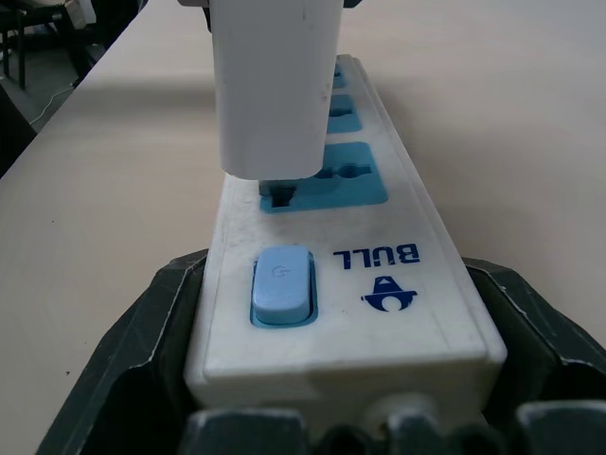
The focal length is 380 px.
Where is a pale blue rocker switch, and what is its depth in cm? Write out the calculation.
Pixel: (282, 284)
Edges: (252, 283), (309, 286)
Apparent size = sqrt((309 - 252)**2 + (286 - 283)**2) = 57 px
True size ~ 1.1 cm
Distance = focal length * true size / apparent size = 380 * 1.1 / 57 = 7.3 cm
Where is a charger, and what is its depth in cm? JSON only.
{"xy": [275, 86], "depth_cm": 7.0}
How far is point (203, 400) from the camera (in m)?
0.062
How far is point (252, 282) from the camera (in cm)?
7.4
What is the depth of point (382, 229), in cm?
8.3
